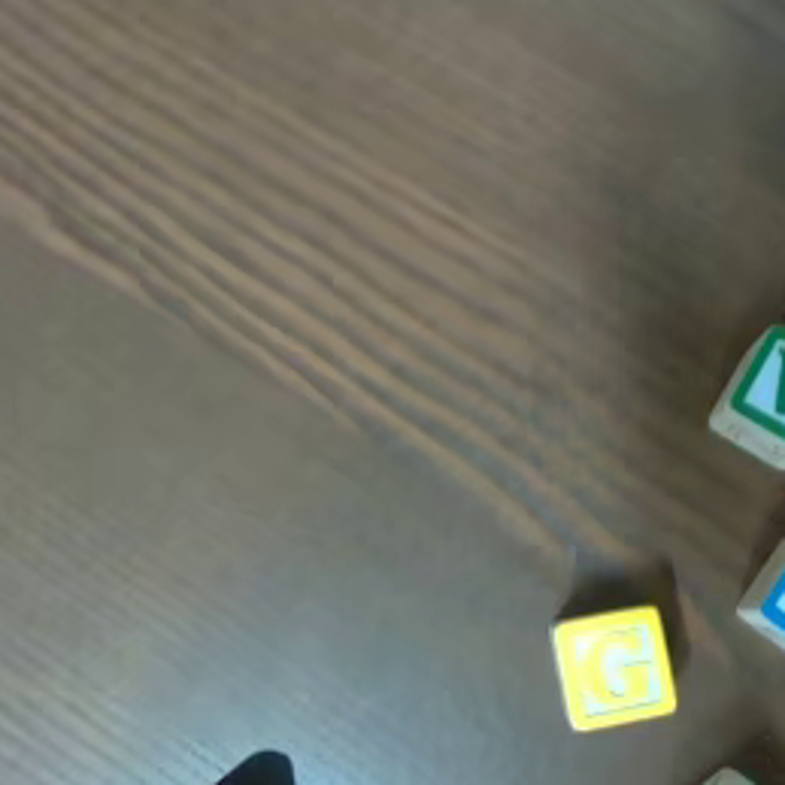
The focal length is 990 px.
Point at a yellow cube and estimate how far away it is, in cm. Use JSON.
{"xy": [610, 647], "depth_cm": 27.6}
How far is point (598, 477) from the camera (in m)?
0.314
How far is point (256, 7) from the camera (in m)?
0.335
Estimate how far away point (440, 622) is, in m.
0.306
